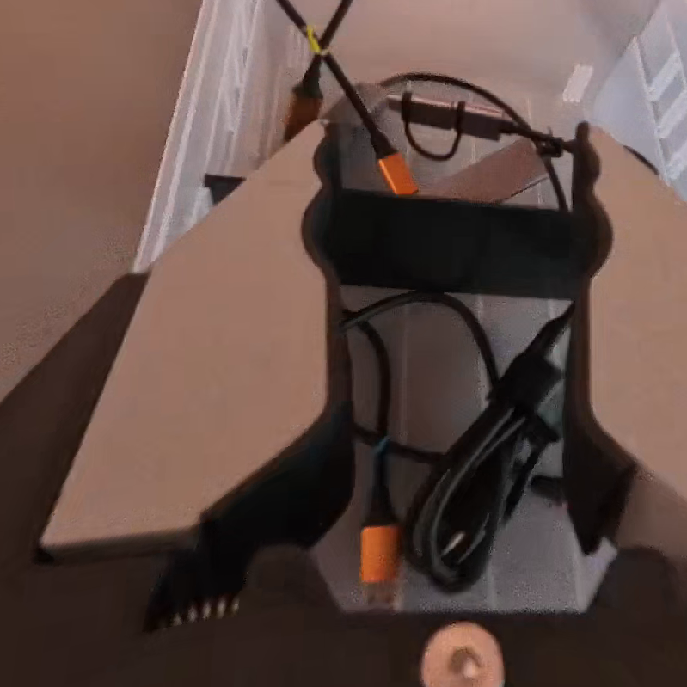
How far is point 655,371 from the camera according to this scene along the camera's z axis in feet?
0.249

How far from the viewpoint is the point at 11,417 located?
83mm

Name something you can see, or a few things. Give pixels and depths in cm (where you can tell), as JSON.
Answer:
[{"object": "orange plug", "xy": [378, 552], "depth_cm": 26.5}, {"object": "coiled black cable", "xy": [473, 474]}, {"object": "black hub", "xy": [451, 242], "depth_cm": 26.8}]

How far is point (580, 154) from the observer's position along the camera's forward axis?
119mm

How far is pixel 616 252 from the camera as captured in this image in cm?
9.1

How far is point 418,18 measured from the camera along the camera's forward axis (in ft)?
1.064

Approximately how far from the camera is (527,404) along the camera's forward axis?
0.860 feet

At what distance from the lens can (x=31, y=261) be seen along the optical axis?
12.22 inches
